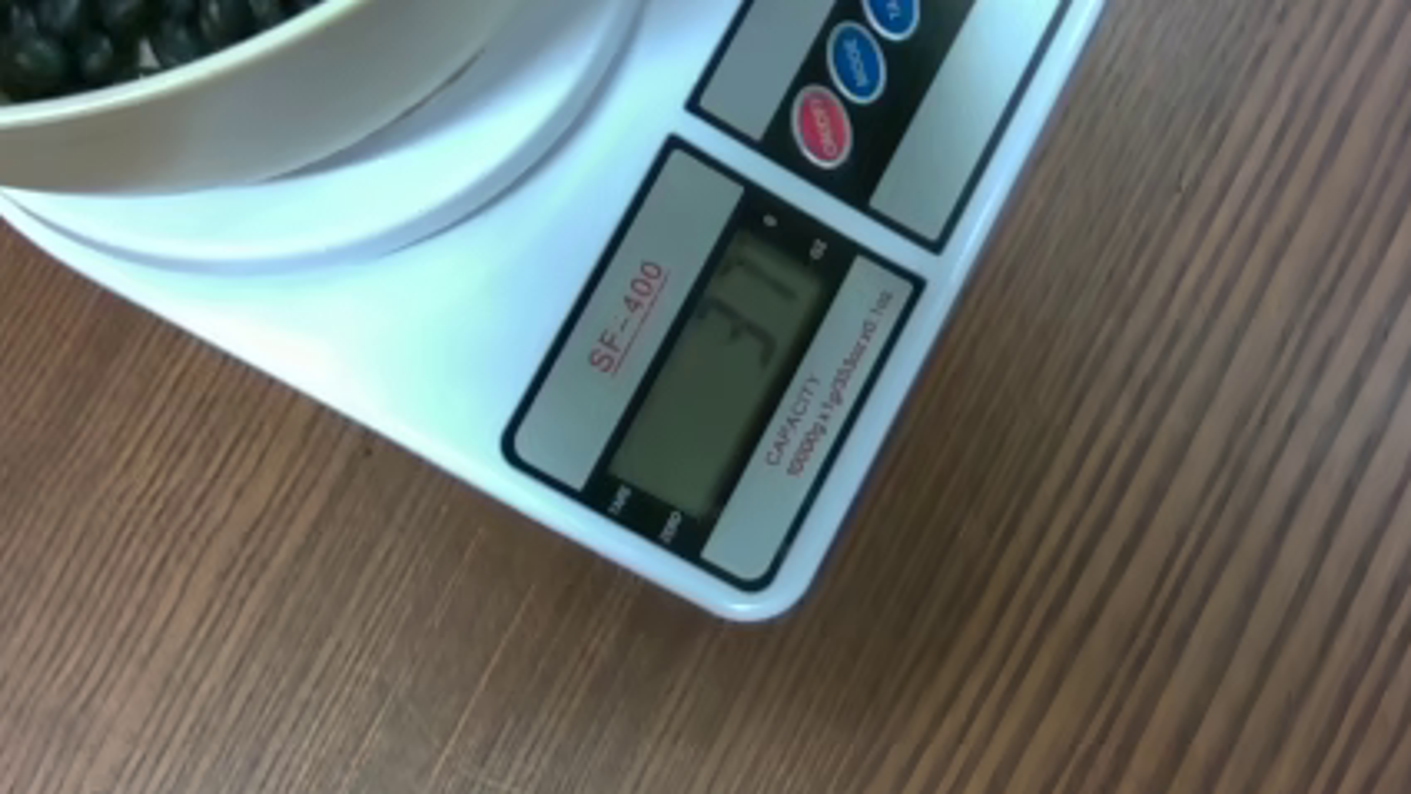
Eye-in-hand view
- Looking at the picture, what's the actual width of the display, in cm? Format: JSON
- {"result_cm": 2.0}
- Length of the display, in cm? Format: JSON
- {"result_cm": 5.1}
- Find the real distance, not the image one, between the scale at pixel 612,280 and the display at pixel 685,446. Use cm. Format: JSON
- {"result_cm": 3.3}
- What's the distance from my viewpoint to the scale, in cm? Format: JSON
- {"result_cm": 19.7}
